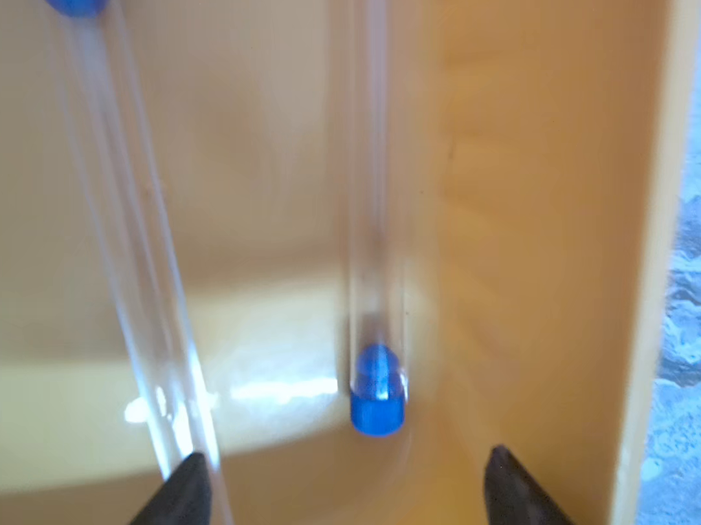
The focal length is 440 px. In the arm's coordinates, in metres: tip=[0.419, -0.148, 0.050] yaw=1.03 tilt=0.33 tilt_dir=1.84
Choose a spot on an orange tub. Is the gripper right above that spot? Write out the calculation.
Orange tub: pixel (655, 178)
Spot straight below the gripper: (322, 381)
Offset right in the image ≈ 0.037 m
Offset up in the image ≈ 0.062 m
Image right, in the arm's axes = (cos(yaw), sin(yaw)) = (cos(1.03), sin(1.03)) = (0.515, 0.857)
Image up, in the arm's axes = (-sin(yaw), cos(yaw)) = (-0.857, 0.515)
Move = offset right × image right + offset up × image up = 0.037 × (0.515, 0.857) + 0.062 × (-0.857, 0.515) = (-0.034, 0.064) m
New position = tip + move = (0.419, -0.148) + (-0.034, 0.064) = (0.385, -0.084) m
Distance to move = √((-0.034)² + 0.064²) = 0.072 m
Lined up (within 0.02 m)? 0.072 ≥ 0.02, so no
